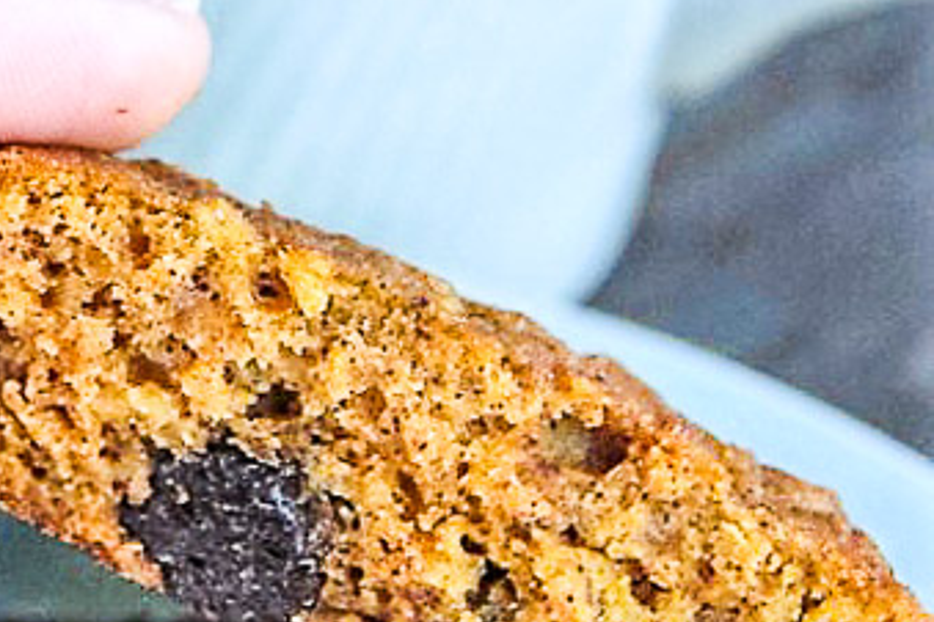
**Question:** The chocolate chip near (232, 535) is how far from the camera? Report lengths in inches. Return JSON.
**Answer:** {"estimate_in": 9.5}

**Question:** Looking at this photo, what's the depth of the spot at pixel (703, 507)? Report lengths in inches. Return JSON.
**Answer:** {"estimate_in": 9.3}

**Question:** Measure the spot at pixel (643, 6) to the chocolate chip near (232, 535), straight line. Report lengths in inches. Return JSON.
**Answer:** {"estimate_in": 2.0}

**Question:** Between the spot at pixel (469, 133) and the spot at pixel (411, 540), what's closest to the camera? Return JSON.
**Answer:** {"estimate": "spot at pixel (411, 540)"}

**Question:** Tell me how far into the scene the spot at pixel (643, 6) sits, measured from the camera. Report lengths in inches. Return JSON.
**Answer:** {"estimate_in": 11.0}

